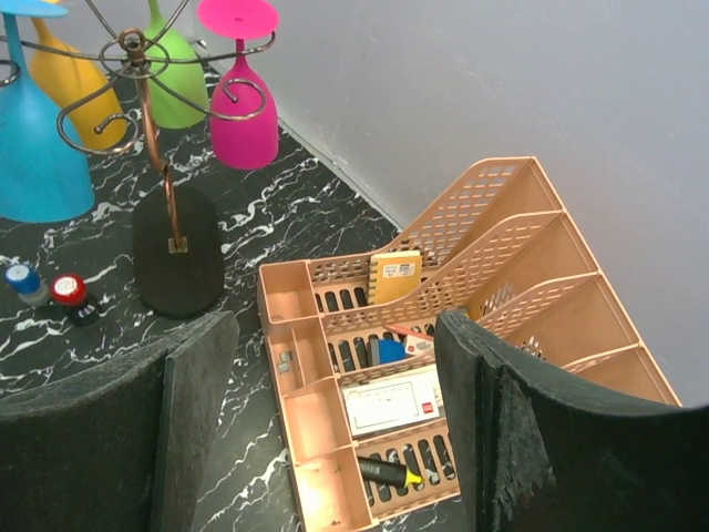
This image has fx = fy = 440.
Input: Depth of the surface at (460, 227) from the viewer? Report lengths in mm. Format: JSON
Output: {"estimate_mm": 630}
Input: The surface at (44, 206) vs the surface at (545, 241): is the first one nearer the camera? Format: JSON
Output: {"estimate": true}
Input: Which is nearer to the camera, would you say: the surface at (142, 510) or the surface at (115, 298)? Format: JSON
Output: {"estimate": "surface at (142, 510)"}
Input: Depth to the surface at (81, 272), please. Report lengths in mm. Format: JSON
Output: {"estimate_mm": 599}
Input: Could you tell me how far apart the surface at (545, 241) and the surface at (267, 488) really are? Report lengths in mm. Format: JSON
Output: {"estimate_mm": 447}
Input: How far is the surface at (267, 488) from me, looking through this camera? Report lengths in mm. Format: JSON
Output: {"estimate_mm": 524}
